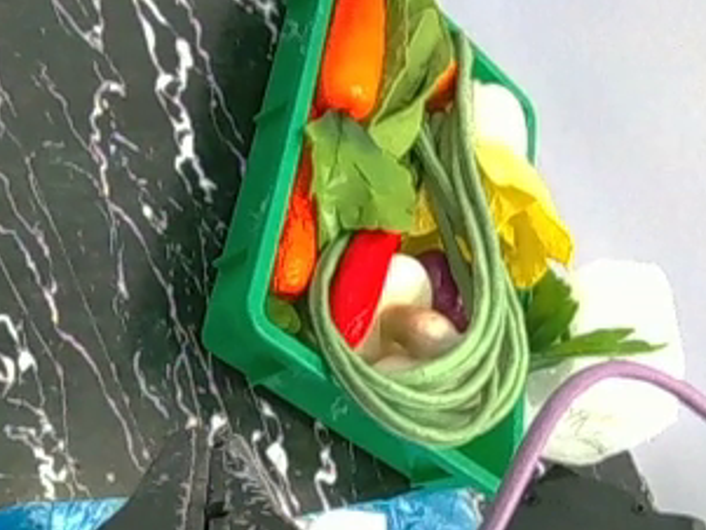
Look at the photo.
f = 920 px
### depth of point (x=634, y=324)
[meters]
0.690 m

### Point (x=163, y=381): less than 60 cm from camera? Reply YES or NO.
YES

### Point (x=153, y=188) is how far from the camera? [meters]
0.545 m

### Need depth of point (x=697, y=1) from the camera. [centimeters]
85.0 cm

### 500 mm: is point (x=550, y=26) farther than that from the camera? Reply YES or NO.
YES

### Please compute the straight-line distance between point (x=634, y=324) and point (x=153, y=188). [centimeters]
36.2 cm

